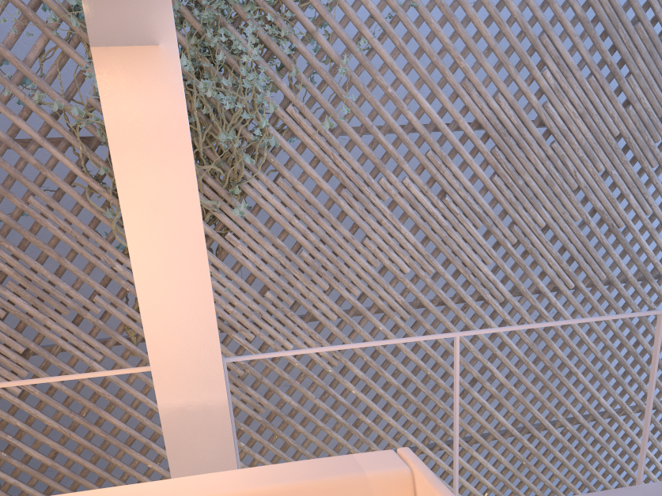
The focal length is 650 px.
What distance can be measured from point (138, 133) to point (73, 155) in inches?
120

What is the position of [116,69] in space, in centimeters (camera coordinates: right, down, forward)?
(-38, -29, 135)

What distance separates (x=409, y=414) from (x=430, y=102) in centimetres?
142

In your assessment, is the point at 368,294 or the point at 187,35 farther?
the point at 368,294

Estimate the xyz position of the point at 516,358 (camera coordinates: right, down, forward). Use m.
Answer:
(1.36, 0.78, 4.82)

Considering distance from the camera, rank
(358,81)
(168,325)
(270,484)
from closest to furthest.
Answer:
(270,484)
(168,325)
(358,81)

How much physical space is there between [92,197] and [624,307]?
10.2ft

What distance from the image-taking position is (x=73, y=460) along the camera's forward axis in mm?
2791

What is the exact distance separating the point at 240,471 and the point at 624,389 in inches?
127

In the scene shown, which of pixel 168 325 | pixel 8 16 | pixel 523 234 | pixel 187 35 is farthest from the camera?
pixel 8 16

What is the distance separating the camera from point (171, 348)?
1377 millimetres

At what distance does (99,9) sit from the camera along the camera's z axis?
134 centimetres

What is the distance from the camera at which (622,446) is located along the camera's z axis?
148 inches

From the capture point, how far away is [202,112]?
296 centimetres

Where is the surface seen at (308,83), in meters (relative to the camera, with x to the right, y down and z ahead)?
(-0.09, -0.62, 3.08)

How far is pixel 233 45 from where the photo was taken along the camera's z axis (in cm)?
295

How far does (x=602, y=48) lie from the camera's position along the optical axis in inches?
138

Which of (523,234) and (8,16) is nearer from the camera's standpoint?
(523,234)

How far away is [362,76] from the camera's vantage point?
450 centimetres

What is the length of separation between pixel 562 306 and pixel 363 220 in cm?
121

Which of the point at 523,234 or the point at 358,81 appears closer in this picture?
the point at 358,81

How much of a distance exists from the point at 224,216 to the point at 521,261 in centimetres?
149

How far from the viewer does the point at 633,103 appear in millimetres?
3601
